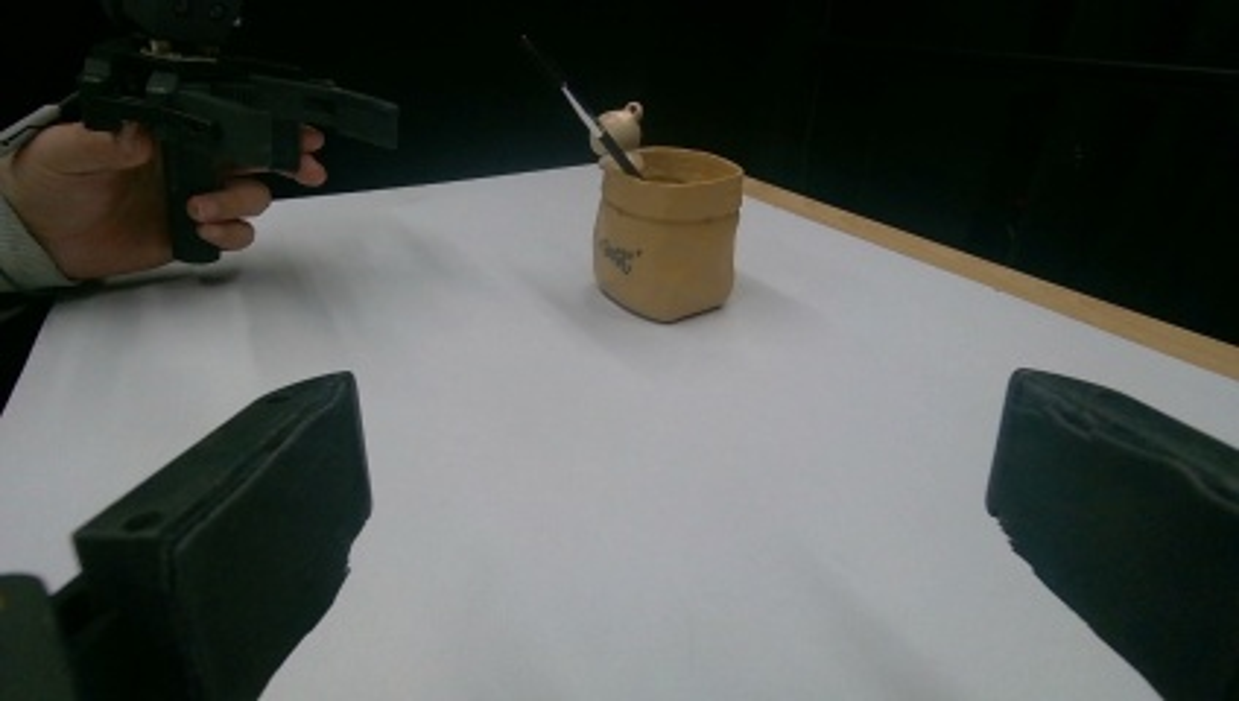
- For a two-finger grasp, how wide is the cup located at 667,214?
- ~7.4cm
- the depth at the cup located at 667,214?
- ~31.6cm
